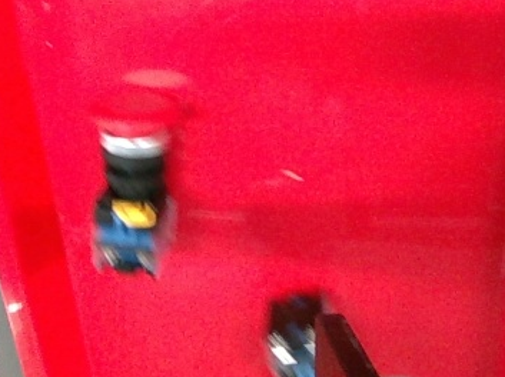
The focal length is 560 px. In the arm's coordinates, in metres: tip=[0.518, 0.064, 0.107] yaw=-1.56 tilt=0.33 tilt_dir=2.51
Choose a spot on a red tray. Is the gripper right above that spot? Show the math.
Red tray: pixel (398, 50)
Where the gripper would land: (214, 197)
Gap right in the picture ≈ 0.076 m
Gap up in the picture ≈ 0.071 m
Picture right, in the arm's axes = (cos(yaw), sin(yaw)) = (cos(-1.56), sin(-1.56)) = (0.011, -1.000)
Picture up, in the arm's axes = (-sin(yaw), cos(yaw)) = (1.000, 0.011)
Move = gap right × picture right + gap up × picture up = 0.076 × (0.011, -1.000) + 0.071 × (1.000, 0.011) = (0.072, -0.075) m
Target = tip + move = (0.518, 0.064) + (0.072, -0.075) = (0.590, -0.011) m
Distance to move = √(0.072² + (-0.075)²) = 0.104 m
Lined up (within 0.02 m)? 0.104 ≥ 0.02, so no
